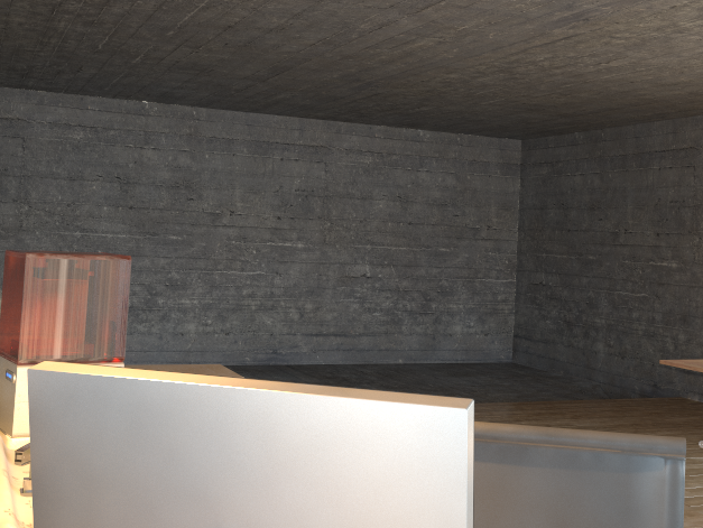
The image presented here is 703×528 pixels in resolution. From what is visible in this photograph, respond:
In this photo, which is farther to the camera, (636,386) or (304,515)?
(636,386)

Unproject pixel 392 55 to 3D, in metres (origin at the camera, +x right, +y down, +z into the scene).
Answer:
(0.28, -1.41, 6.60)

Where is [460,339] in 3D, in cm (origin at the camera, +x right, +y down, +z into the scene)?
(124, 85, 1126)

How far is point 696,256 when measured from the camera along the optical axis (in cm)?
856

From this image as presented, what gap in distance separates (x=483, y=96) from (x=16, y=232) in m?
4.57

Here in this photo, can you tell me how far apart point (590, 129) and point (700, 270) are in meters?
2.19

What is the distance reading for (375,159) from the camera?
10.8 meters

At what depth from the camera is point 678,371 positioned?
8.76 meters

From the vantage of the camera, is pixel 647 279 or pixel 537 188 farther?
pixel 537 188

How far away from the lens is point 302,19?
5.66m

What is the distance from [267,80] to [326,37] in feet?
6.44

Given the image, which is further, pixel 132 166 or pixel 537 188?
pixel 537 188

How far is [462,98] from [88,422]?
24.8 ft

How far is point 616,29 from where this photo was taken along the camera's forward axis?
17.7ft

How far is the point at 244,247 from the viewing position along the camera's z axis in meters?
10.3

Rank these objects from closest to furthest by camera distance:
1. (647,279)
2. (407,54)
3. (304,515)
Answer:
(304,515)
(407,54)
(647,279)

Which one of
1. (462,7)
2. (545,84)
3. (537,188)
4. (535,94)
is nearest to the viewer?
(462,7)

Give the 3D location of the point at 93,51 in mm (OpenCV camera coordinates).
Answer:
(-1840, -1529, 7154)

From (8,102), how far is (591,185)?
5768 mm

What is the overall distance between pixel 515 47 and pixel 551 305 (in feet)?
16.9

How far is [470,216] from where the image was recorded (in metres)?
11.2

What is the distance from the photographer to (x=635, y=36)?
5525 millimetres

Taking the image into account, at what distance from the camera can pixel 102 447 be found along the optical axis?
1.06 meters
